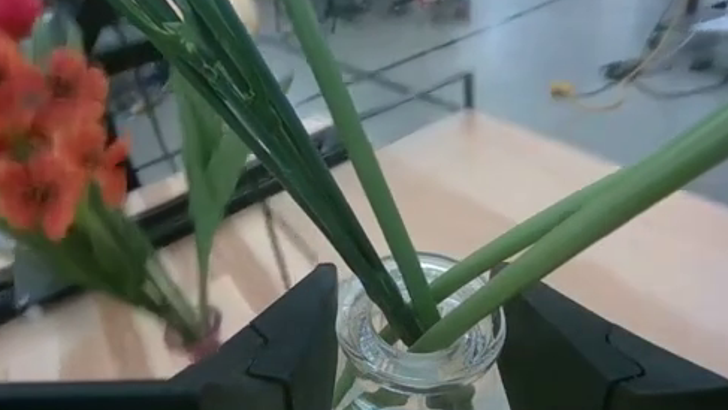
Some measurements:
Prompt: Depth estimate for point (x=703, y=75), please. (Unit: meters) Number only.
Response: 2.53

Prompt: Pick the farther one: point (x=509, y=21) or point (x=659, y=365).
Response: point (x=509, y=21)

Prompt: Looking at this photo, is point (x=368, y=77) farther from the camera than point (x=517, y=283)? Reply YES or NO.
Response: YES

Prompt: Say the depth of point (x=549, y=44). (Unit: meters) Number only.
Response: 3.25

Prompt: Camera-to-point (x=299, y=391) range (meters)? Number only.
Response: 0.07

